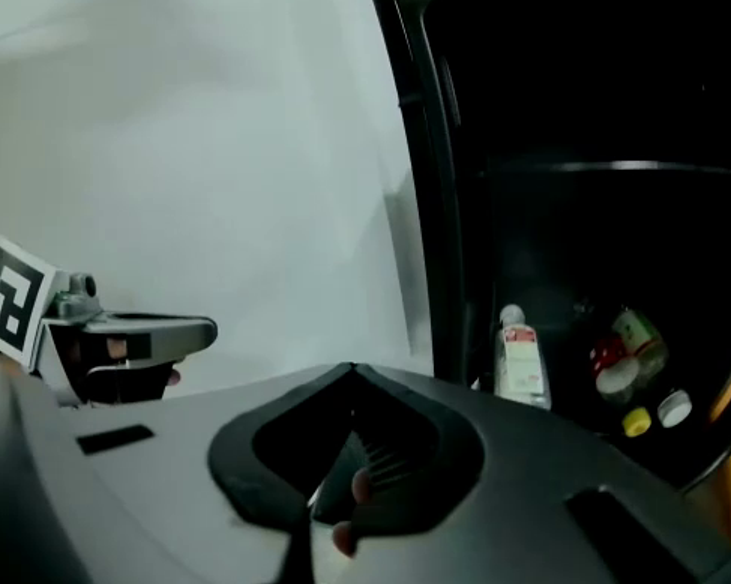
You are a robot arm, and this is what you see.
[request] Relative to the camera, is the spot at pixel (385, 267) farther off than the spot at pixel (158, 255)?
[reply] Yes.
[request] Range to the spot at pixel (391, 284)?
[reply] Around 23.5 inches.
[request] Let me know whether the spot at pixel (297, 110) is farther from the camera than 6.9 inches.
[reply] Yes.
